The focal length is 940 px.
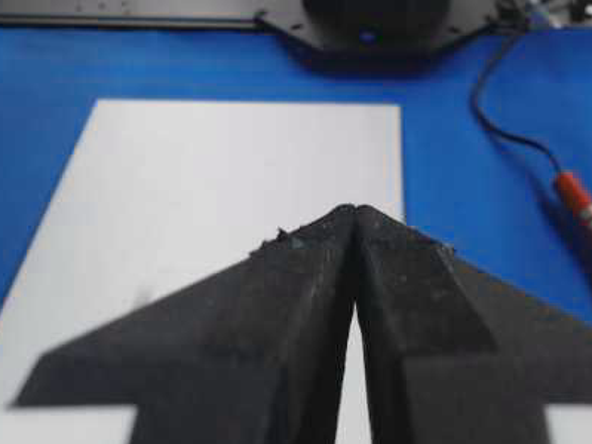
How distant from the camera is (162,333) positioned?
0.283 feet

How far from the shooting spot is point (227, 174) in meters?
0.577

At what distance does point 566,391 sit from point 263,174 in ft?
1.664

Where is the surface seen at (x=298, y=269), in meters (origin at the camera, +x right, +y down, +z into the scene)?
(0.000, 0.006, 0.114)

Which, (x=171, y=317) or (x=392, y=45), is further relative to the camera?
(x=392, y=45)

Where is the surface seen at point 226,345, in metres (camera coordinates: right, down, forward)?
(-0.006, 0.011, 0.083)

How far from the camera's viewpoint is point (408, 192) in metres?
0.561

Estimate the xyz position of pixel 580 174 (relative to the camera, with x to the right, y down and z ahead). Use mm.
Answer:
(175, -29, 573)

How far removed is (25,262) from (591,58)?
434mm

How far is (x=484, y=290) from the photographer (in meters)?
0.104

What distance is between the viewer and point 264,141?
608mm

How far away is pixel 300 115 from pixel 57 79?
0.184 metres

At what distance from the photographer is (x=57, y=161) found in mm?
597

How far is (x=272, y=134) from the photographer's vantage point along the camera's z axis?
2.016 feet

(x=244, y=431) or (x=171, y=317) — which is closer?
(x=244, y=431)

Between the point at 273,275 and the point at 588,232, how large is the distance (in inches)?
16.92

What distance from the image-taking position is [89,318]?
1.565ft

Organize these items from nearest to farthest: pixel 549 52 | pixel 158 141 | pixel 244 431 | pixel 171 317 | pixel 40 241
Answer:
1. pixel 244 431
2. pixel 171 317
3. pixel 40 241
4. pixel 158 141
5. pixel 549 52

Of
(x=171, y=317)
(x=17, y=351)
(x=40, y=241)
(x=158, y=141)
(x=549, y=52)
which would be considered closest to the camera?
(x=171, y=317)

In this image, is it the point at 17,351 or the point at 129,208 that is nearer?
the point at 17,351

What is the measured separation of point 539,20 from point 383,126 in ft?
0.679

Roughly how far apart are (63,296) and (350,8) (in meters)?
0.317

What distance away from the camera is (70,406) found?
0.074m
